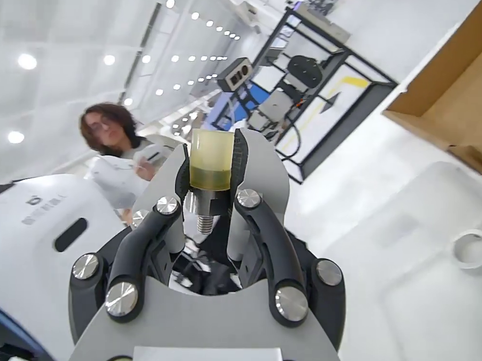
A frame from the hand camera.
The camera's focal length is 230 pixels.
the yellowish rubber bumper located at <210, 163>, width
Answer in mm. Reply in plain English. Answer: Close to 21 mm.
Quick one: depth of the yellowish rubber bumper located at <210, 163> in mm? Reply in plain English. Answer: It's roughly 115 mm from the lens.
